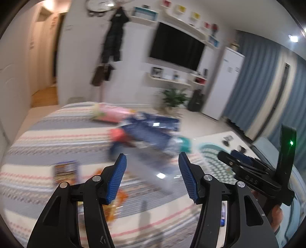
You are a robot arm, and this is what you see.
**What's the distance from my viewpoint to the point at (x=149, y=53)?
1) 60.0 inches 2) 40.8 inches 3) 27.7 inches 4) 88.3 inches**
1) 60.0 inches

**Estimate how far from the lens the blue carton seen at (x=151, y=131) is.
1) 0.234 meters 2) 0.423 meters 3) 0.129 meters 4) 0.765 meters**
1) 0.234 meters

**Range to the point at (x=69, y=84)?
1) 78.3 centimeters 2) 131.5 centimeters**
2) 131.5 centimeters

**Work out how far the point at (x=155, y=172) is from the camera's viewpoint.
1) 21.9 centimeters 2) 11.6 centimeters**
1) 21.9 centimeters

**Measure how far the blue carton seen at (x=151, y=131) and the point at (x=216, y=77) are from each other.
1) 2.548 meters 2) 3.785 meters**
1) 2.548 meters

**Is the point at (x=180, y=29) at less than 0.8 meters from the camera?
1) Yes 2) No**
2) No

